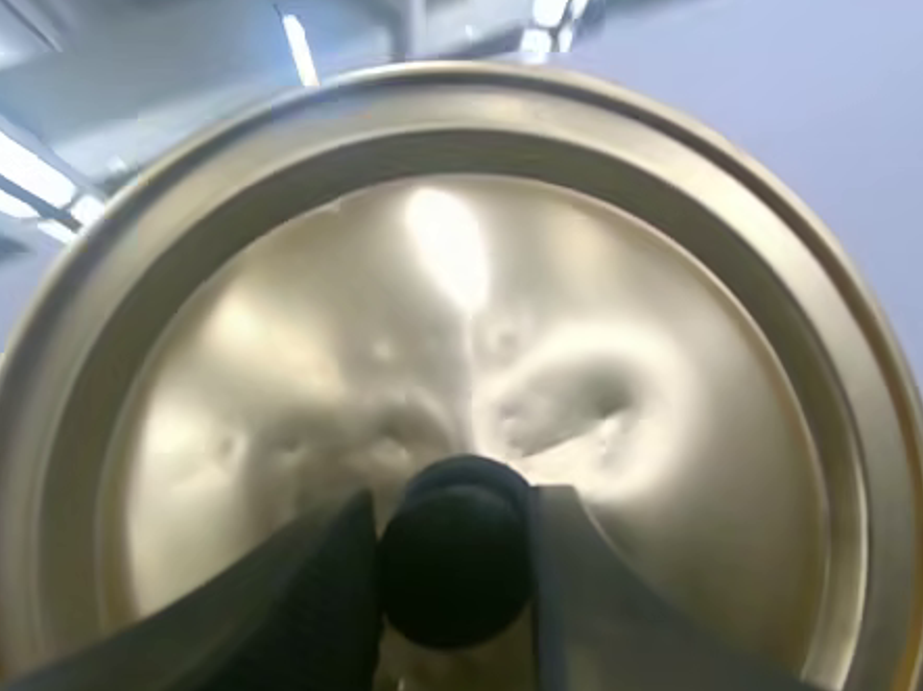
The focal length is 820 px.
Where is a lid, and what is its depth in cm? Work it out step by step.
Location: (420, 264)
Opposite edges: (2, 363), (920, 413)
Span in the image = √((920 − 2)² + (413 − 363)²) = 919 px
Physical span ≈ 16.0 cm
Distance = focal length × physical span / span in the image = 820 × 16.0 / 919 = 14.3 cm
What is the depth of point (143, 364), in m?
0.146
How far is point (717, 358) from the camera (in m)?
0.149
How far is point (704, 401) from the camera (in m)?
0.149
